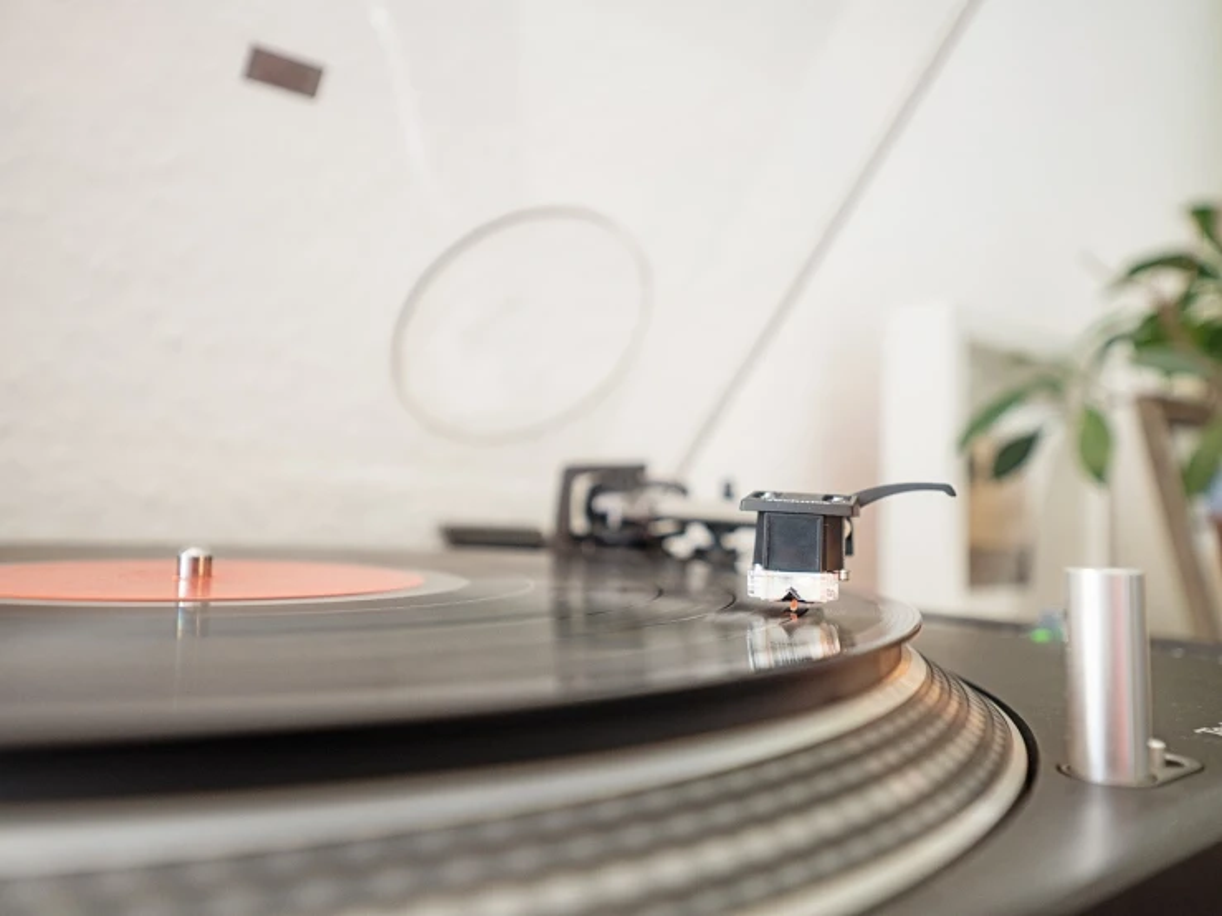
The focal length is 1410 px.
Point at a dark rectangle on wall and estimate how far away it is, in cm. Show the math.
Position in the image: (283, 71)
Opposite edges: (248, 60), (318, 85)
Apparent span = sqrt((318 - 248)^2 + (85 - 60)^2) = 74 px
Actual span ≈ 3.0 cm
Distance from the camera = focal length * actual span / apparent span = 1410 * 3.0 / 74 = 57.2 cm
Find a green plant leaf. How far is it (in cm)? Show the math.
Position in the image: (1006, 405)
Opposite edges: (959, 437), (1054, 376)
Apparent span = sqrt((1054 - 959)^2 + (437 - 376)^2) = 113 px
Actual span ≈ 5.7 cm
Distance from the camera = focal length * actual span / apparent span = 1410 * 5.7 / 113 = 71.1 cm
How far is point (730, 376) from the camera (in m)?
0.761
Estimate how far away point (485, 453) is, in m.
0.695
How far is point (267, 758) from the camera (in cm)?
28.3
